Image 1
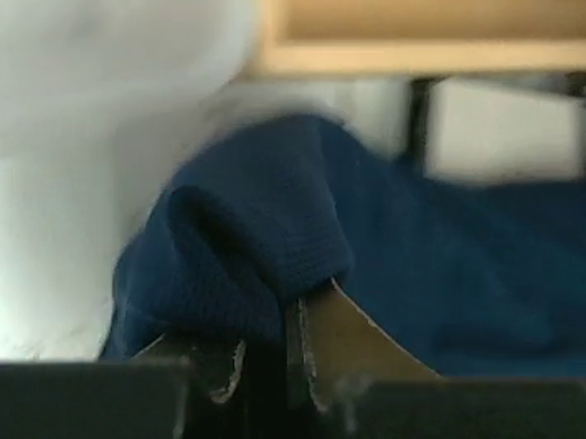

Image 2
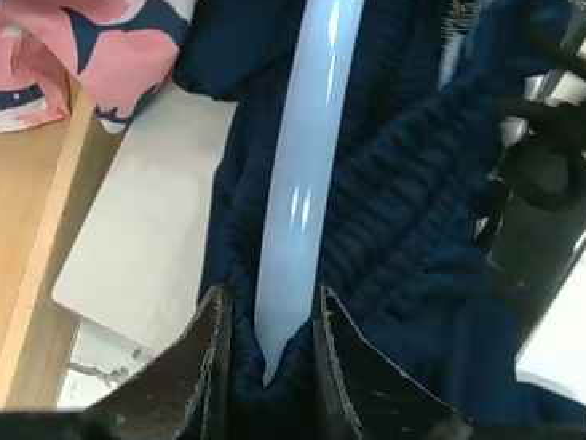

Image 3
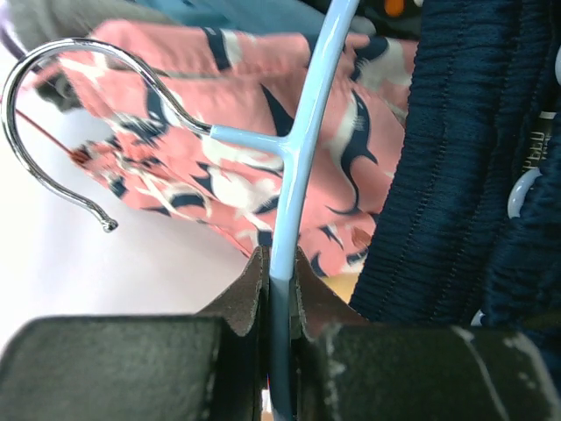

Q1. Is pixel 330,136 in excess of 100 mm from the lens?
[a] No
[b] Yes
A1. b

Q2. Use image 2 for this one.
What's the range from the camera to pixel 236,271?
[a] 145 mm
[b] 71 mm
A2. a

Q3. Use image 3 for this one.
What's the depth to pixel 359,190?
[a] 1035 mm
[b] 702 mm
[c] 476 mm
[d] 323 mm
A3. d

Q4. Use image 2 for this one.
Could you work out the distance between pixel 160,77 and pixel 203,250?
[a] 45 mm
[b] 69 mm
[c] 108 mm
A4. c

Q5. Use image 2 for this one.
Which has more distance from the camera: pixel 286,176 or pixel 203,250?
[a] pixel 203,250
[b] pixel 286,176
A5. a

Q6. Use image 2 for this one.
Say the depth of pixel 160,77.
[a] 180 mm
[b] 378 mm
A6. b

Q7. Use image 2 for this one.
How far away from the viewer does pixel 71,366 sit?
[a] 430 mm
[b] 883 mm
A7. a

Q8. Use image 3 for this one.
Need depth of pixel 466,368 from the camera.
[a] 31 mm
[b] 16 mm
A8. a

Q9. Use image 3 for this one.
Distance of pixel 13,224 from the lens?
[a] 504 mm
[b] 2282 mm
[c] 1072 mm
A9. a

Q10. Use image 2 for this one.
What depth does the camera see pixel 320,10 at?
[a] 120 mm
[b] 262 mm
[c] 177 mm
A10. a

